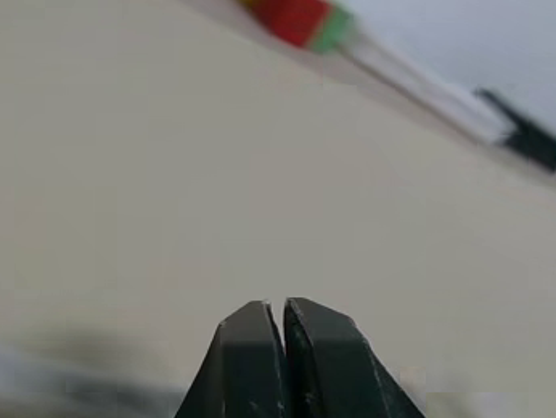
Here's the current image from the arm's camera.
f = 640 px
point column 245, row 391 observed depth: 2.8 in
more distant: point column 217, row 338 or point column 142, row 356: point column 142, row 356
measured depth of point column 100, row 367: 4.1 in
closer: point column 359, row 34 or point column 47, row 417: point column 47, row 417
